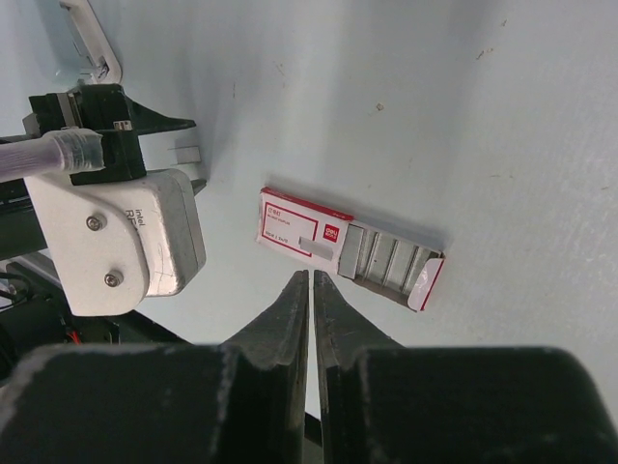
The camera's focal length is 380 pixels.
is the camera less than 20 centimetres away from the point at [177, 308]

No

is the camera less than 30 centimetres away from the point at [439, 142]

Yes

is the camera less than 50 centimetres away from the point at [259, 109]

Yes

is the camera less than 15 centimetres away from the point at [119, 50]

No

is the camera less than 40 centimetres away from the point at [274, 233]

Yes

